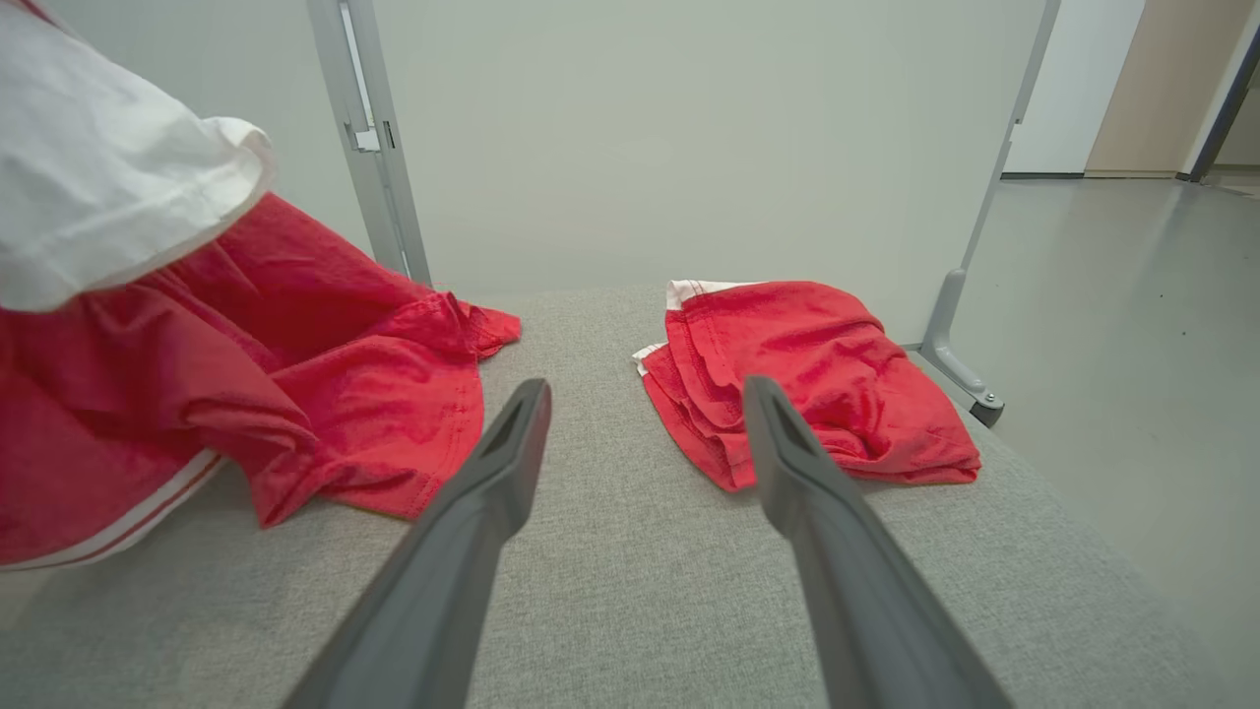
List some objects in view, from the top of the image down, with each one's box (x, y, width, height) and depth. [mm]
- white partition panel: [374, 0, 671, 343]; 758 mm
- white partition panel: [1004, 0, 141, 173]; 2660 mm
- folded red garment: [636, 281, 344, 209]; 269 mm

